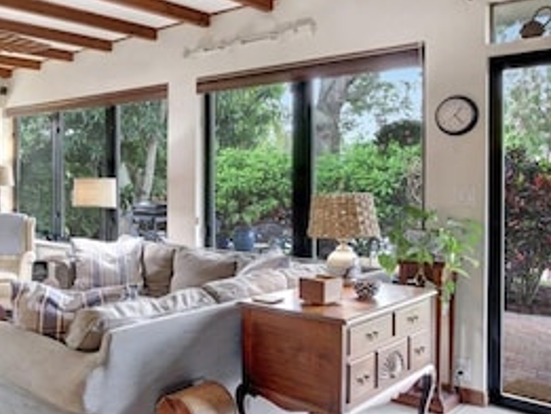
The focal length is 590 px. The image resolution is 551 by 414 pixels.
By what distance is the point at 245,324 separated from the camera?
2.71 meters

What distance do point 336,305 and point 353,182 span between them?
185cm

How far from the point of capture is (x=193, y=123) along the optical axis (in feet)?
16.5

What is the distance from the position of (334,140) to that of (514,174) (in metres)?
1.15

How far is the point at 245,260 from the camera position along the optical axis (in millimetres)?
3974

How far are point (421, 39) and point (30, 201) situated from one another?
471 centimetres

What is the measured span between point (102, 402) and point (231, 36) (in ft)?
11.4

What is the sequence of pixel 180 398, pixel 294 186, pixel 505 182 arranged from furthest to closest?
pixel 294 186 → pixel 505 182 → pixel 180 398

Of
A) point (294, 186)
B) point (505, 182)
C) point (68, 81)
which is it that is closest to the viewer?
point (505, 182)

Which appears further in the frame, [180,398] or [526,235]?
[526,235]

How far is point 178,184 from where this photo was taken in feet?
16.9

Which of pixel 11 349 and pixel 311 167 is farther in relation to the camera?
pixel 311 167

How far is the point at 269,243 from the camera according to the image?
481 centimetres

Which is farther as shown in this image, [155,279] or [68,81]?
[68,81]

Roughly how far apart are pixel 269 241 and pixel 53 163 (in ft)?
10.1

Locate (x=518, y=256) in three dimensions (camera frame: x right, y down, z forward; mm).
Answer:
(1372, 289, 3965)

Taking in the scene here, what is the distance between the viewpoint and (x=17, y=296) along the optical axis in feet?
8.04

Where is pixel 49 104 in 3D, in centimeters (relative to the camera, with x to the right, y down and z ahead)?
(-255, -116, 623)

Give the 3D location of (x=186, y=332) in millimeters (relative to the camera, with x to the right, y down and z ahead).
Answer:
(-380, 521, 2434)

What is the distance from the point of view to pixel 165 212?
5380 millimetres

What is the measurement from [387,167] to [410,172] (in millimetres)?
165

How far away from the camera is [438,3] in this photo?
396 centimetres

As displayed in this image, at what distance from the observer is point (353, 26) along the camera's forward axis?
168 inches
